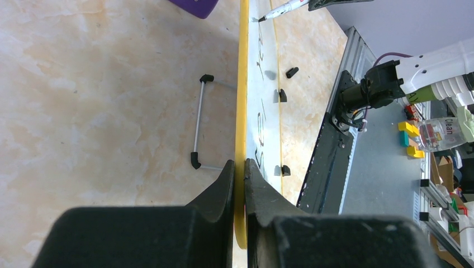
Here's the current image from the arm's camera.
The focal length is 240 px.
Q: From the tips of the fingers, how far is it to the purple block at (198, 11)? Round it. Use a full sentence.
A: The separation between the fingertips and the purple block at (198, 11) measures 36 cm.
